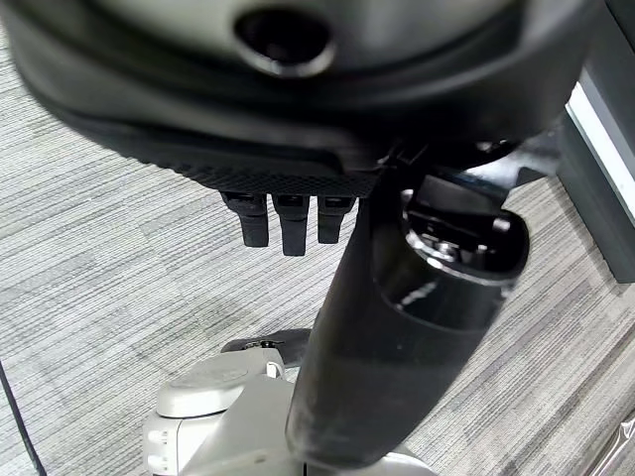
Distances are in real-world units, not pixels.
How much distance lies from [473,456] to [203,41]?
904 mm

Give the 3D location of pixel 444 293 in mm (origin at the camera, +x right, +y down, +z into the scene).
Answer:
(24, 9, 65)

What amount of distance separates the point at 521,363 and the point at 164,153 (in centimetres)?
91.6

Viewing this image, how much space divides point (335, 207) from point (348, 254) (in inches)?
2.10

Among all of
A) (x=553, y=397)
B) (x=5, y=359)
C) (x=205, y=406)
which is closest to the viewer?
(x=205, y=406)

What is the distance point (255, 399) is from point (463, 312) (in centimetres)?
18.9

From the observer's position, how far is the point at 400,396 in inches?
3.23

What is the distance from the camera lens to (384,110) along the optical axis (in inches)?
2.13

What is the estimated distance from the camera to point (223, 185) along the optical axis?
0.09m

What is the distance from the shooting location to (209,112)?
0.179 ft

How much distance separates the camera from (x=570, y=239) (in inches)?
32.91

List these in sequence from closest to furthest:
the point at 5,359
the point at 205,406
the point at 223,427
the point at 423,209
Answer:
the point at 423,209, the point at 223,427, the point at 205,406, the point at 5,359

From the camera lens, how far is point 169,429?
0.27m

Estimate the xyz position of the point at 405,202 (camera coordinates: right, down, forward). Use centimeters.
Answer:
(1.7, -1.1, 7.0)

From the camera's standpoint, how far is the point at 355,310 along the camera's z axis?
0.259 feet

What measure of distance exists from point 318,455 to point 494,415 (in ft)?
2.65

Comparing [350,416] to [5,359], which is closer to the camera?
[350,416]

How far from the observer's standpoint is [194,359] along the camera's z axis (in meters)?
0.58

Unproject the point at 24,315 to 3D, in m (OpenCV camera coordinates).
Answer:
(-0.529, 0.115, 0.515)

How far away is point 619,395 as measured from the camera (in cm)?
82.0

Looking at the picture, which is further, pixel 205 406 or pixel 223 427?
pixel 205 406

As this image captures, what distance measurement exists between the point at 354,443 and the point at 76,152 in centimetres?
71.7

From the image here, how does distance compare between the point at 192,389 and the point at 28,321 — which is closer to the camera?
the point at 192,389
